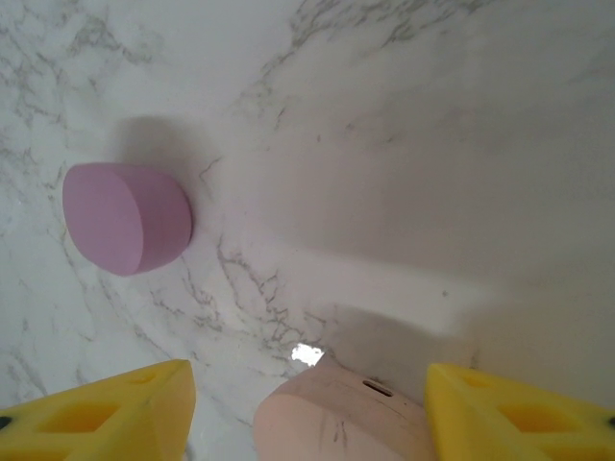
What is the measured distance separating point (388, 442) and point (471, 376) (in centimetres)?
2.4

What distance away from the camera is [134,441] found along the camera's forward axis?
0.063 meters

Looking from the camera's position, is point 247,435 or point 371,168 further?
point 247,435

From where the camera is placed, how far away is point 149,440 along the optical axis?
6.9cm

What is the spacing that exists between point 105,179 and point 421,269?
0.111 m

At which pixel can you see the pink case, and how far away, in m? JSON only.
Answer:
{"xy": [341, 419], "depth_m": 0.090}

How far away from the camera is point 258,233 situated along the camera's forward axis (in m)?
0.129

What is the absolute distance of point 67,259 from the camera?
223 mm

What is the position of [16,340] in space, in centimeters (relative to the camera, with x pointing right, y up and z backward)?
(-23.9, -8.8, -30.8)

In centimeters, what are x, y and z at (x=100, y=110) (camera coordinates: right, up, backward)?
(-9.5, 5.6, -17.3)

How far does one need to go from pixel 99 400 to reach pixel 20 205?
0.795 feet

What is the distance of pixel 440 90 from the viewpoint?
0.087 metres

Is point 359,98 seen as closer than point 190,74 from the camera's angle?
Yes

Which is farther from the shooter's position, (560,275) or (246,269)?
(246,269)

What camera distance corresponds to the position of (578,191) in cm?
7.5

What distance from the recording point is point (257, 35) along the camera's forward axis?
11.4 cm

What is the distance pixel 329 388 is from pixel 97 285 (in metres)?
0.161

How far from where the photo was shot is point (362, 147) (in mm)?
101
